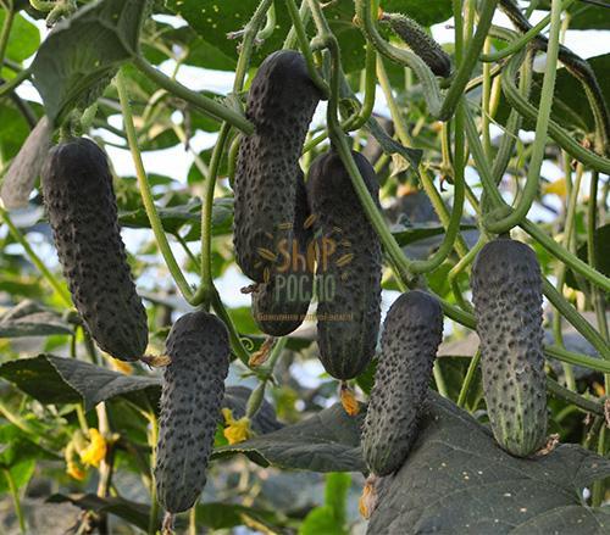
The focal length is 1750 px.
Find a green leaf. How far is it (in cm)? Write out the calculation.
Position in the image: (309, 444)
Opposite edges: (215, 453), (359, 439)
Span in pixels = √((359 − 215)² + (453 − 439)²) = 145 px
Real span ≈ 8.1 cm
Depth = focal length × real span / span in pixels = 1750 × 8.1 / 145 = 97.8 cm
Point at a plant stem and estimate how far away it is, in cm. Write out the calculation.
Position in the image: (148, 191)
Opposite edges: (118, 72), (189, 301)
Span in pixels = √((189 − 118)² + (301 − 72)²) = 240 px
Real span ≈ 12.3 cm
Depth = focal length × real span / span in pixels = 1750 × 12.3 / 240 = 89.7 cm
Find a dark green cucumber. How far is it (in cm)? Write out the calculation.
Position in the image: (272, 160)
Opposite edges: (253, 279), (289, 50)
Span in pixels = √((289 − 253)² + (279 − 50)²) = 232 px
Real span ≈ 11.0 cm
Depth = focal length × real span / span in pixels = 1750 × 11.0 / 232 = 83.0 cm
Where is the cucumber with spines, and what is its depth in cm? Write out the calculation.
Position in the image: (93, 248)
Opposite edges: (64, 143), (125, 360)
Span in pixels = √((125 − 64)² + (360 − 143)²) = 225 px
Real span ≈ 10.6 cm
Depth = focal length × real span / span in pixels = 1750 × 10.6 / 225 = 82.4 cm
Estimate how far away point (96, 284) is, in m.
0.816
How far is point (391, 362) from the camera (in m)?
0.832
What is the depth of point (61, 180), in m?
0.817
